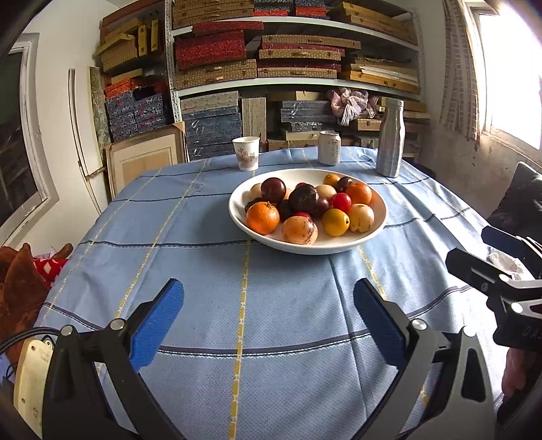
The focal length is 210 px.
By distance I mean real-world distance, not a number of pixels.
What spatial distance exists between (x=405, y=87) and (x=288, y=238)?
1.68 meters

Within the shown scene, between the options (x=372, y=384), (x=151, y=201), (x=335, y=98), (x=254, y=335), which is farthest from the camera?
(x=335, y=98)

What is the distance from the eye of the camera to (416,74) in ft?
3.34

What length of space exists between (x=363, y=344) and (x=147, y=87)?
1.87 m

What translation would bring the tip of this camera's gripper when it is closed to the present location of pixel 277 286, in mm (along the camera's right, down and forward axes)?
(11, 38, 101)

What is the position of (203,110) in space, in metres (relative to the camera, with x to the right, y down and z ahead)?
(-0.431, -0.756, 1.201)

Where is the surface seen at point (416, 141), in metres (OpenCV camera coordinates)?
(1.243, -0.683, 1.319)

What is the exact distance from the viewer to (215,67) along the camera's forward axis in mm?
1008

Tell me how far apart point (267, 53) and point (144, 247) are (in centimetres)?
131.5

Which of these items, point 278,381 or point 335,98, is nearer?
point 278,381

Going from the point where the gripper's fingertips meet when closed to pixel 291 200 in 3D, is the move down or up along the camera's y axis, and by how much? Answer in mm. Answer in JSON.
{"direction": "up", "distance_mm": 68}

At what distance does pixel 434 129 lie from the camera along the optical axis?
44.98 inches

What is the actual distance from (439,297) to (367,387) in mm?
144

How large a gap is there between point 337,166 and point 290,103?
93.3 centimetres

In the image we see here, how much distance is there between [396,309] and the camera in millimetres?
75

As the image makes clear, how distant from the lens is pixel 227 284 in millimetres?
237

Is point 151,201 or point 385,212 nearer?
point 385,212

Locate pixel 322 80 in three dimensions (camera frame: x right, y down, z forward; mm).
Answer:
(367, -953, 1118)

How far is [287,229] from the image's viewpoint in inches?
9.75

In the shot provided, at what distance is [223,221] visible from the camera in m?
0.35

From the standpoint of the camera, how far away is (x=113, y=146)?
44.63 inches

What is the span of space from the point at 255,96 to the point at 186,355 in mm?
1528

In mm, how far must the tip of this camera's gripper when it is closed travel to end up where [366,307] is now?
64

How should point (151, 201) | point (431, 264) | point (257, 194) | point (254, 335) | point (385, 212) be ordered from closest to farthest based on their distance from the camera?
point (254, 335) → point (431, 264) → point (385, 212) → point (257, 194) → point (151, 201)

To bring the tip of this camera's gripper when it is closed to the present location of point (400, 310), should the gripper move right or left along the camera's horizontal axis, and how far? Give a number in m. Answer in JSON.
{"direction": "right", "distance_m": 0.059}

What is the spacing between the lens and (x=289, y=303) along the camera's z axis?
8.32 inches

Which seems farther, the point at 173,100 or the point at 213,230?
the point at 173,100
